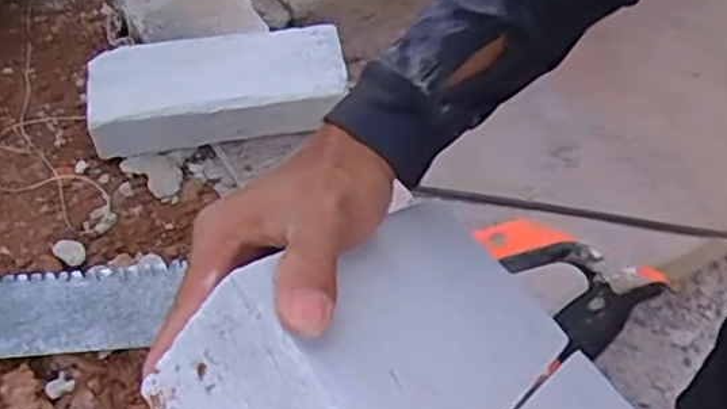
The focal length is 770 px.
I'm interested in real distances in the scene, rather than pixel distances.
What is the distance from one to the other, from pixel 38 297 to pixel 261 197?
275mm

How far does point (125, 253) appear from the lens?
54.9cm

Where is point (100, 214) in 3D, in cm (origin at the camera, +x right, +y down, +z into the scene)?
(-19.7, 0.8, 56.2)

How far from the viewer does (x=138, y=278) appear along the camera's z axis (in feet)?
1.748

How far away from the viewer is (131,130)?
562 mm

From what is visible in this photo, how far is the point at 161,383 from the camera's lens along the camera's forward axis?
11.89 inches

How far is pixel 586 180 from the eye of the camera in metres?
0.930

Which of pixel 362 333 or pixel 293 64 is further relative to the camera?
pixel 293 64

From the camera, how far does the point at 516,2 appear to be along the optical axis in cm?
35.5

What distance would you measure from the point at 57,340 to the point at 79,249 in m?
0.072

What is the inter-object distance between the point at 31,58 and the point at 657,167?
70.8cm

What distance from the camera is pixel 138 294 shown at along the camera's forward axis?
0.526m

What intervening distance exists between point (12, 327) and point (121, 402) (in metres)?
0.092

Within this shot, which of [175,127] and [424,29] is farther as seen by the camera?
[175,127]

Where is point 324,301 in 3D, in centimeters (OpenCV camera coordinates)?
(-1.4, 3.4, 27.7)

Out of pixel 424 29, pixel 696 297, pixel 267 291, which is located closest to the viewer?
pixel 267 291

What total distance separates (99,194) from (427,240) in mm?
290

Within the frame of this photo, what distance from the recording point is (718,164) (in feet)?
3.131

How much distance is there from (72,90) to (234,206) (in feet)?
1.243

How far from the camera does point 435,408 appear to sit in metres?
0.302

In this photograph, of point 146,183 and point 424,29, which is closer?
point 424,29

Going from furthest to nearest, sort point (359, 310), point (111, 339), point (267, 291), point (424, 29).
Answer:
point (111, 339) → point (424, 29) → point (359, 310) → point (267, 291)

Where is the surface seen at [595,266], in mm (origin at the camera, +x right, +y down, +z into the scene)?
(153, 40, 543)
